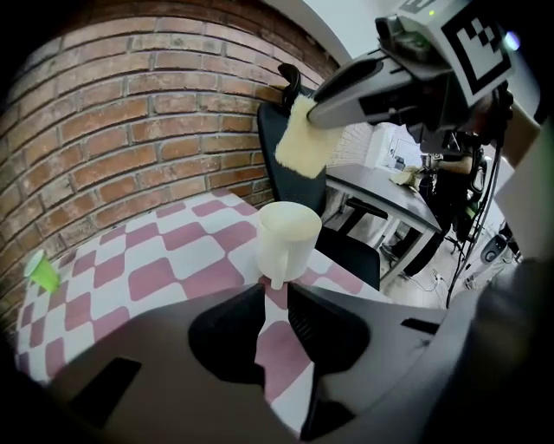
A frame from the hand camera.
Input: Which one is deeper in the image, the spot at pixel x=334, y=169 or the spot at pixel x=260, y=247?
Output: the spot at pixel x=334, y=169
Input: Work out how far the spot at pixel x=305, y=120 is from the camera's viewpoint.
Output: 123 mm
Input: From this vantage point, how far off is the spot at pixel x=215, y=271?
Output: 193 mm
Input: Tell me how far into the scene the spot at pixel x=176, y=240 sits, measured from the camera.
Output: 231 mm
